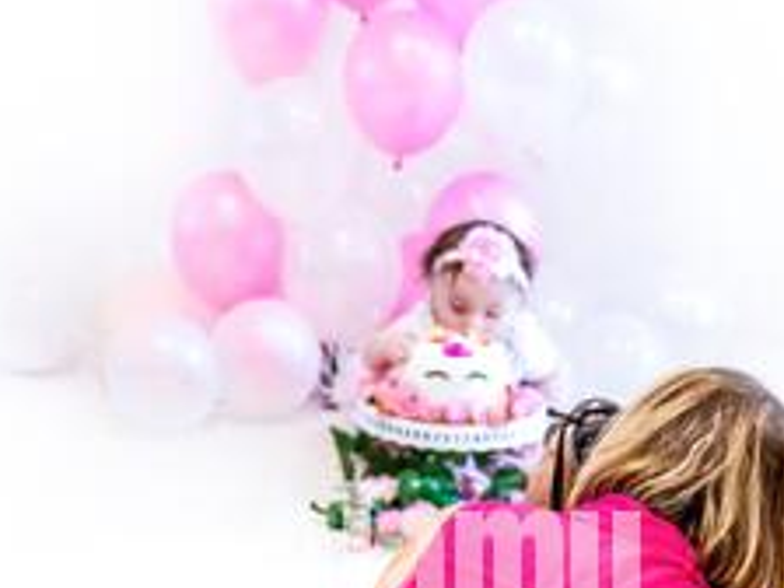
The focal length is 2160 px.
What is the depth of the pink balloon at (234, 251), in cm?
344.3
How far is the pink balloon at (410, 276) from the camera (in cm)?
344.3
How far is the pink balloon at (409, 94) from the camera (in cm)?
325.8
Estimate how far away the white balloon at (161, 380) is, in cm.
335.2
